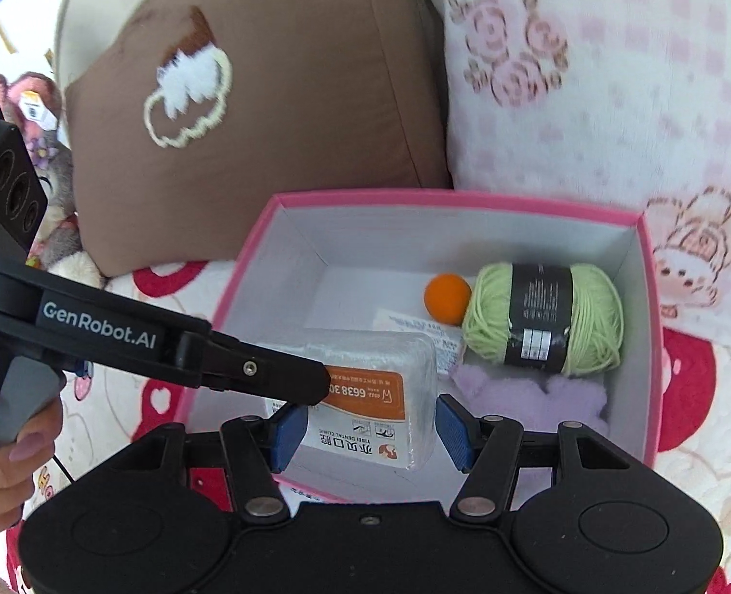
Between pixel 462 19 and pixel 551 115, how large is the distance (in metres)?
0.08

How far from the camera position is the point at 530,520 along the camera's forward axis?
1.91 inches

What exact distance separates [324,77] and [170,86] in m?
0.16

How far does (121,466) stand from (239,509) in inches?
1.40

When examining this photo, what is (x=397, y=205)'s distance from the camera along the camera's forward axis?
0.27 metres

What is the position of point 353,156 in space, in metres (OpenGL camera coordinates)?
(-0.009, 0.108, -0.262)

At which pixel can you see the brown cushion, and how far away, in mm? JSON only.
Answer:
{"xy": [277, 132], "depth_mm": 254}

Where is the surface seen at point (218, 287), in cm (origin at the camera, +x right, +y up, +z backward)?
(-17.6, 1.3, -40.6)

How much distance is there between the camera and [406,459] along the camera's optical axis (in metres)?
0.13

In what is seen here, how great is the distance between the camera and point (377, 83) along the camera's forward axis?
218mm

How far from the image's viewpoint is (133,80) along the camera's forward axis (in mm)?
282

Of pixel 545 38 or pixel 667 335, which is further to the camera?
pixel 667 335

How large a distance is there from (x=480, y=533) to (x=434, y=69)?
274mm

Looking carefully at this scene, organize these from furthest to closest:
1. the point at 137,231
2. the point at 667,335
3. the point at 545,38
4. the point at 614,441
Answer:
the point at 137,231, the point at 667,335, the point at 614,441, the point at 545,38

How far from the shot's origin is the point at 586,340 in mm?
201

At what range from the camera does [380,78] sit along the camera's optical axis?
21.5cm

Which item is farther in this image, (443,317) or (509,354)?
(443,317)

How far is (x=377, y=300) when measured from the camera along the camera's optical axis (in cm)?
32.4
